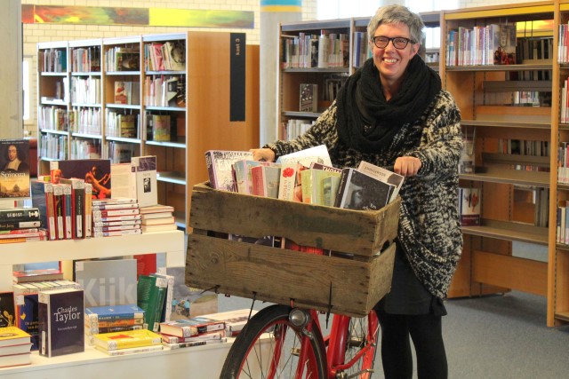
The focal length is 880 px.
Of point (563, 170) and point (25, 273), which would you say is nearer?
point (25, 273)

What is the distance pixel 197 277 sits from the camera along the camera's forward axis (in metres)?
2.42

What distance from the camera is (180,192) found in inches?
389

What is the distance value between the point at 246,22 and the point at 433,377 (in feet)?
41.8

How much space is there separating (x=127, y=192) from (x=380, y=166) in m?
1.30

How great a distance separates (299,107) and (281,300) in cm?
556

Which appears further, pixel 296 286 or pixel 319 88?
pixel 319 88

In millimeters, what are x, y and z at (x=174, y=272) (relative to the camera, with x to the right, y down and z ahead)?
(-442, 336, 3525)

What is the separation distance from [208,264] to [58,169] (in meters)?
1.32

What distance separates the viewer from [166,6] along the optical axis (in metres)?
14.5

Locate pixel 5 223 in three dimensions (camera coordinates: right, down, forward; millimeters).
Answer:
(-1030, 125, 3238)

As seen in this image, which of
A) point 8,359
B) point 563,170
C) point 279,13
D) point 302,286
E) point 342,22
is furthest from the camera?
point 279,13

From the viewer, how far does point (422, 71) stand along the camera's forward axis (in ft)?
8.91

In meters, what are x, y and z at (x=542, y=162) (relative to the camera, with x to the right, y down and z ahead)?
(1.72, -0.18, 5.84)

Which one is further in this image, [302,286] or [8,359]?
[8,359]

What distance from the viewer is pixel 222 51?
8836 millimetres

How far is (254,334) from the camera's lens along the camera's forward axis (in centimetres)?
244

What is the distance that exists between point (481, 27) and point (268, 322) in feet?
13.0

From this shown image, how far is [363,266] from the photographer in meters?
2.29

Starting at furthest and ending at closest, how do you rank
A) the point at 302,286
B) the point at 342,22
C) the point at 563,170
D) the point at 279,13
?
the point at 279,13
the point at 342,22
the point at 563,170
the point at 302,286

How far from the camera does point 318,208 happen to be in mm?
2326

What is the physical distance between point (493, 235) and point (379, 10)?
3.52 metres

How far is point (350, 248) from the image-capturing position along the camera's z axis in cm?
231
